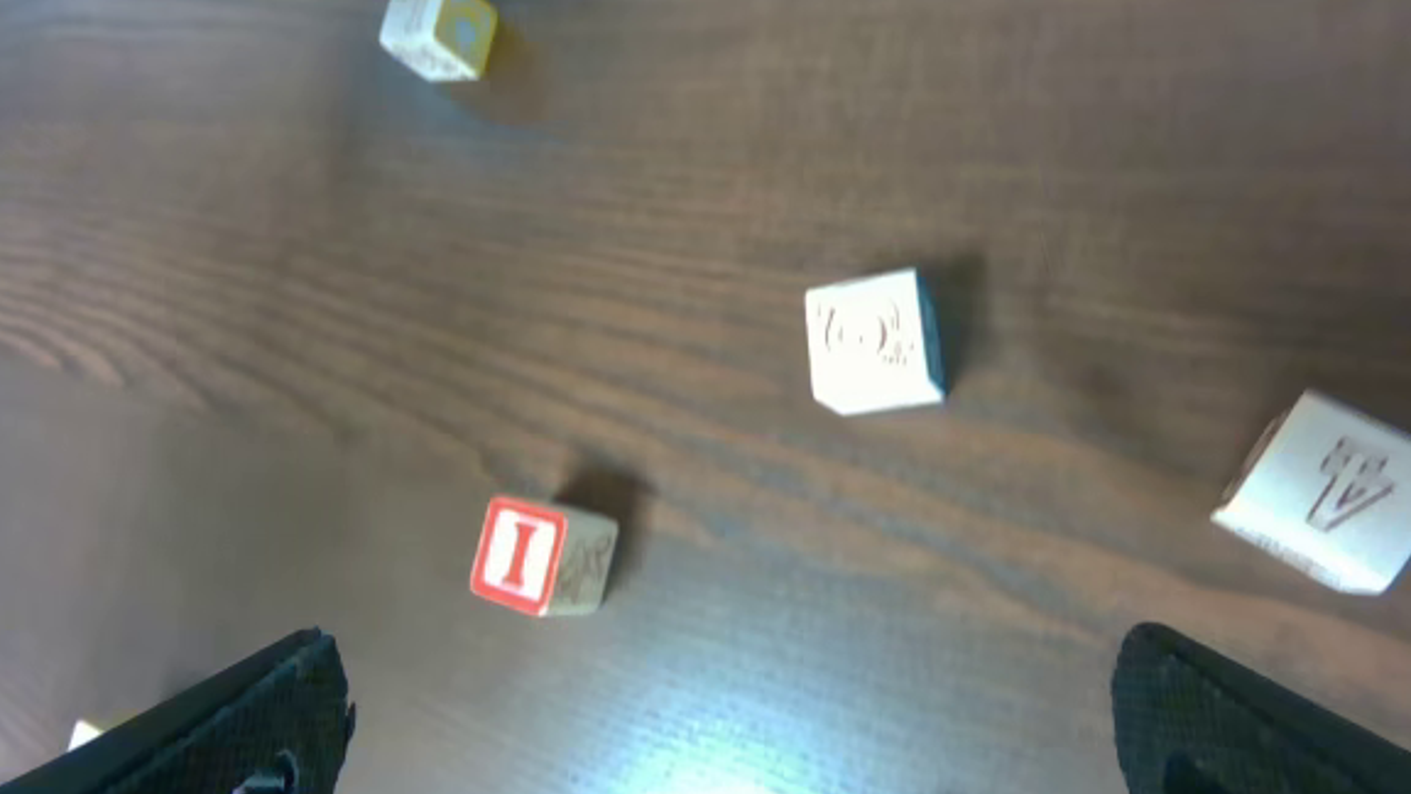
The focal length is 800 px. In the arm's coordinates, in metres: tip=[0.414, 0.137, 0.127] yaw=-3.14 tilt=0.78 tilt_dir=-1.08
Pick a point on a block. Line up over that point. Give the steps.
Block: at (1338, 498)
Going straight down, the gripper lands at: (928, 640)
Error right in the image ≈ 0.089 m
Error up in the image ≈ 0.031 m
Image right, in the arm's axes = (cos(yaw), sin(yaw)) = (cos(-3.14), sin(-3.14)) = (-1.000, -0.002)
Image up, in the arm's axes = (-sin(yaw), cos(yaw)) = (0.002, -1.000)
Move = error right · image right + error up · image up = 0.089 · (-1.000, -0.002) + 0.031 · (0.002, -1.000) = (-0.089, -0.031) m
New position = tip + move = (0.414, 0.137) + (-0.089, -0.031) = (0.325, 0.106) m
Distance to move = √((-0.089)² + (-0.031)²) = 0.094 m
Already lined up (within 0.02 m)? 0.094 ≥ 0.02, so no
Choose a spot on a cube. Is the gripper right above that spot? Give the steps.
Cube: at (547, 542)
Going straight down, the gripper lands at: (928, 640)
Error right in the image ≈ -0.105 m
Error up in the image ≈ 0.026 m
Image right, in the arm's axes = (cos(yaw), sin(yaw)) = (cos(-3.14), sin(-3.14)) = (-1.000, -0.002)
Image up, in the arm's axes = (-sin(yaw), cos(yaw)) = (0.002, -1.000)
Move = error right · image right + error up · image up = -0.105 · (-1.000, -0.002) + 0.026 · (0.002, -1.000) = (0.105, -0.026) m
New position = tip + move = (0.414, 0.137) + (0.105, -0.026) = (0.519, 0.111) m
Distance to move = √(0.105² + (-0.026)²) = 0.108 m
Lined up (within 0.02 m)? 0.108 ≥ 0.02, so no
